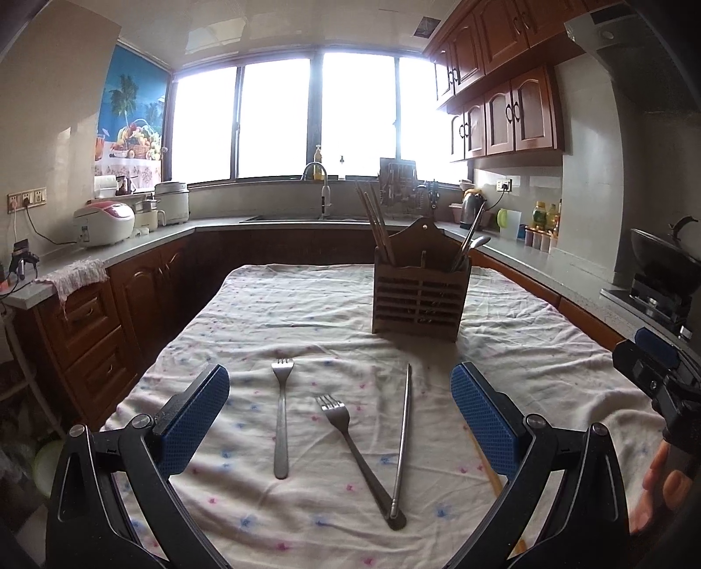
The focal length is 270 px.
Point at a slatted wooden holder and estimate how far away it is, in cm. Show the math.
Position in the image: (417, 299)
Opposite edges: (414, 335), (427, 218)
Size in the image = √((427 - 414)² + (335 - 218)²) = 118 px
Physical size ≈ 19.2 cm
Distance = focal length × physical size / size in the image = 270 × 19.2 / 118 = 43.9 cm
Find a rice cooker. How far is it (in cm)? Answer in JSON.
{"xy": [108, 230], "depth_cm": 90.6}
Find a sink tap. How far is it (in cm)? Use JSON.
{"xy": [324, 190], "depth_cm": 175.0}
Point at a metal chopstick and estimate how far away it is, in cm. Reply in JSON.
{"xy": [407, 390], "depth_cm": 29.8}
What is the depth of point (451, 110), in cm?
158.1
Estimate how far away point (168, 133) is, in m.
1.78
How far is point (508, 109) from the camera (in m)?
0.95
